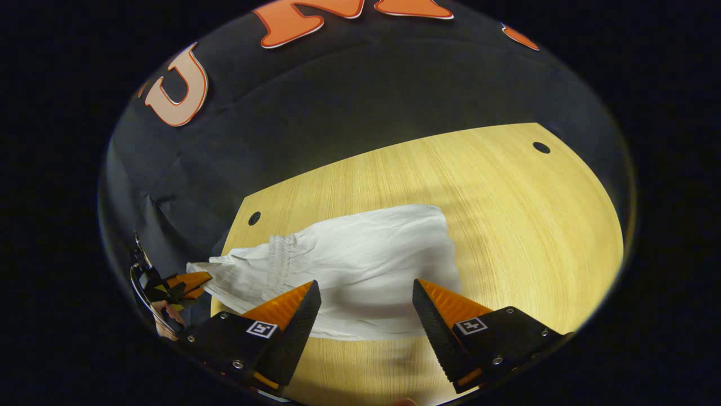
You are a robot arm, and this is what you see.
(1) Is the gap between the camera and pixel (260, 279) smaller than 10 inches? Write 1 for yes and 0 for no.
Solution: 0
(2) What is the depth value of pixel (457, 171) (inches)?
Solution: 13.3 inches, roughly.
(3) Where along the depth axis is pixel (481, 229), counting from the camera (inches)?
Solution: Pixel (481, 229) sits about 9.7 inches away.
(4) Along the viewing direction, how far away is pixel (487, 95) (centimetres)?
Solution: Somewhere near 28.1 centimetres.
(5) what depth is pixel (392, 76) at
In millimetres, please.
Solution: The depth is 272 millimetres.
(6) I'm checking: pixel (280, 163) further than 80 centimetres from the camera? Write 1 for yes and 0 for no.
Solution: 0
